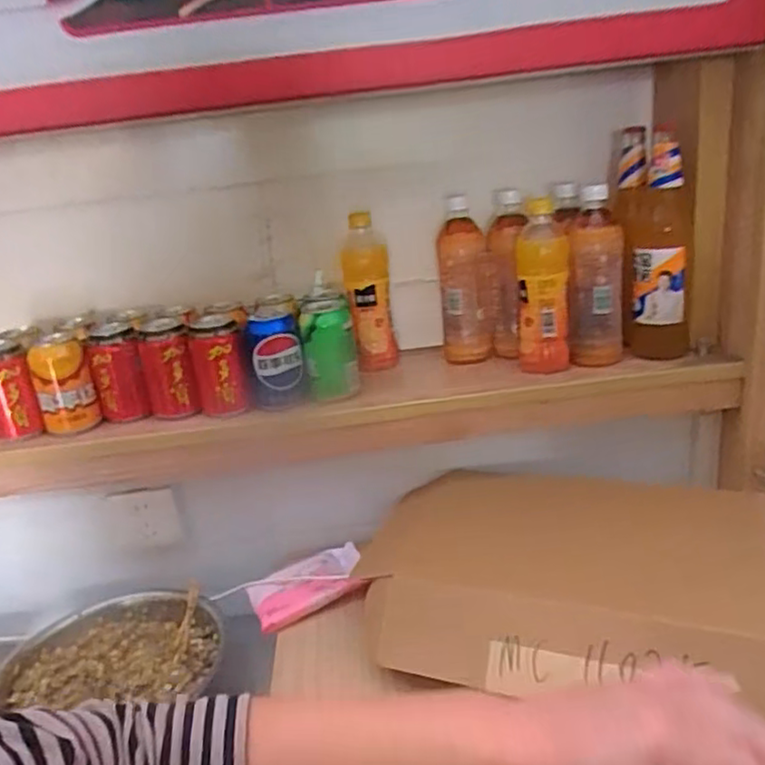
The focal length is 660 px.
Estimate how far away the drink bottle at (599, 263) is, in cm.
82.6
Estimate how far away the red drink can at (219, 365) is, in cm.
81.0
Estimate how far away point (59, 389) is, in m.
0.771
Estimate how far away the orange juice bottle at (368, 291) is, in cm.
90.1
